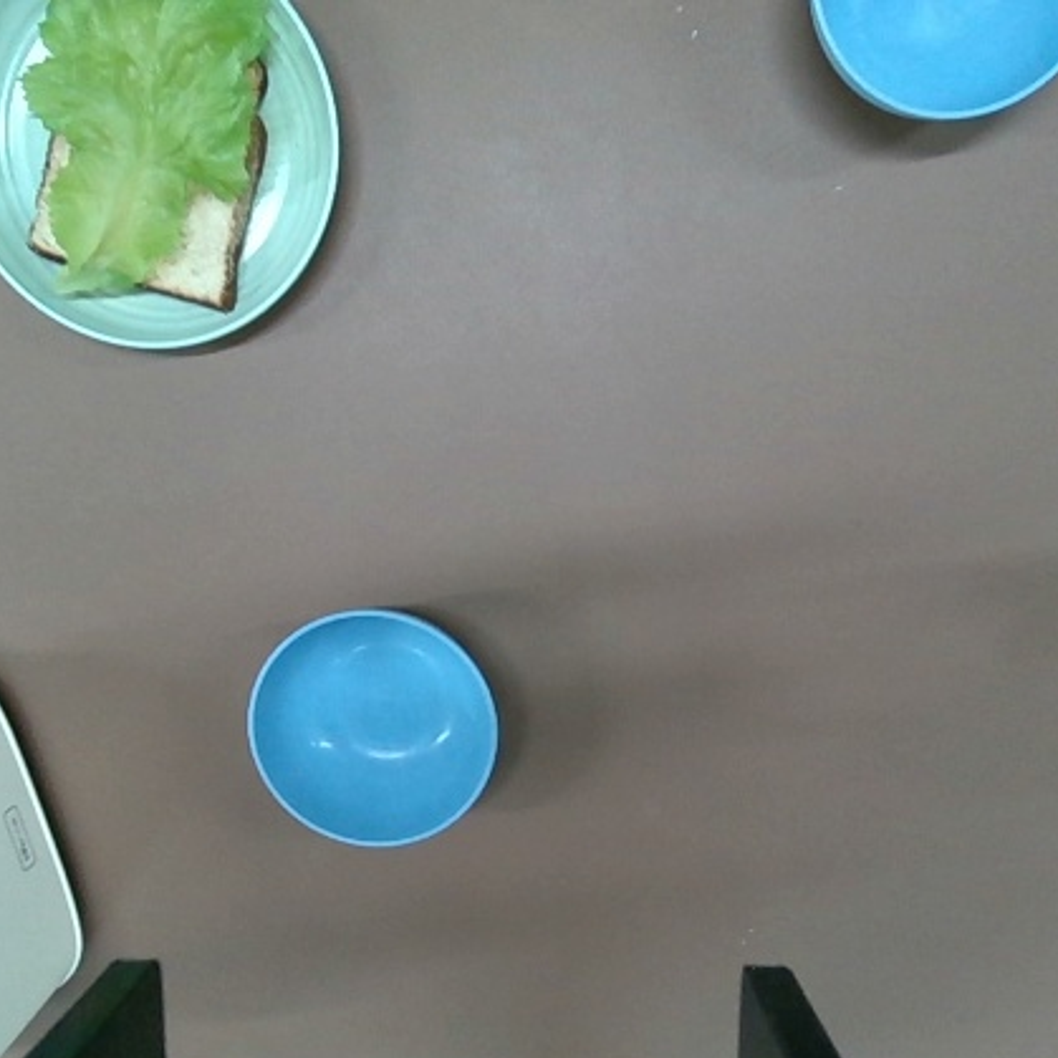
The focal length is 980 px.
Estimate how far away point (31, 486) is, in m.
0.558
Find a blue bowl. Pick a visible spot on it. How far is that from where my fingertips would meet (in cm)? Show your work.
Where the fingertips would meet: at (456, 986), depth ≈ 16.4 cm
Blue bowl: at (372, 720), depth ≈ 57.3 cm
Forward = object depth - fingertip depth = 57.3 - 16.4 = 40.9 cm
Right of the fingertips ≈ -7.5 cm
Down from the fingertips ≈ -0.1 cm
Total distance = sqrt(forward^2 + right^2 + down^2) = sqrt(40.9^2 + (-7.5)^2 + (-0.1)^2) = 41.6 cm
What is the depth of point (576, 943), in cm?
61.8
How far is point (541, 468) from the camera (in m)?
0.545
